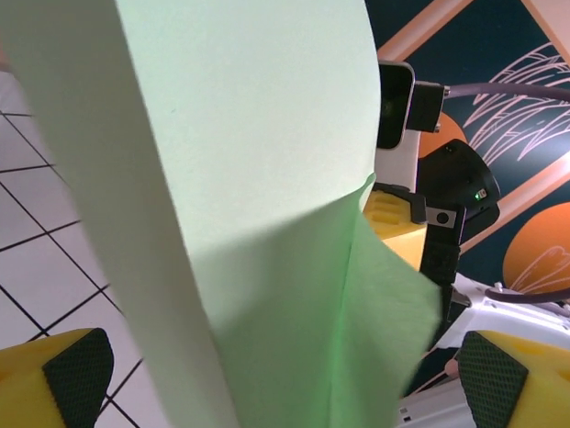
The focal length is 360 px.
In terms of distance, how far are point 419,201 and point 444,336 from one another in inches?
7.96

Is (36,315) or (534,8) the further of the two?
(534,8)

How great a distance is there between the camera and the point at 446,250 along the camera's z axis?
0.196 m

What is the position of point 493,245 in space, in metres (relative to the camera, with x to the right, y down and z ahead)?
(0.410, 0.062, 0.715)

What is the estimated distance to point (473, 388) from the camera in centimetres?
8.9

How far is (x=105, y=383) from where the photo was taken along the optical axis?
3.63 inches

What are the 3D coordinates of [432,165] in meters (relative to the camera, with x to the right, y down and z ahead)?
(0.107, -0.035, 0.265)

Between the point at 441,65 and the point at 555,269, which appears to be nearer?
the point at 441,65

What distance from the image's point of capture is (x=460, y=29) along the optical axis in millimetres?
615

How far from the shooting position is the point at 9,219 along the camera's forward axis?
42.6cm

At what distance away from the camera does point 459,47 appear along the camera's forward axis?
2.042 feet

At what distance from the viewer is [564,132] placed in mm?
642

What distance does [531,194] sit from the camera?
67.6 cm

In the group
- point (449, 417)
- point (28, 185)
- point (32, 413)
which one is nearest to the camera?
point (32, 413)

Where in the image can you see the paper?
[263,174]

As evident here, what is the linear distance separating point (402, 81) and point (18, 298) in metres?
0.418

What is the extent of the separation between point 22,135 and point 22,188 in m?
0.119

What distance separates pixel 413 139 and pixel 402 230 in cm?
9.3
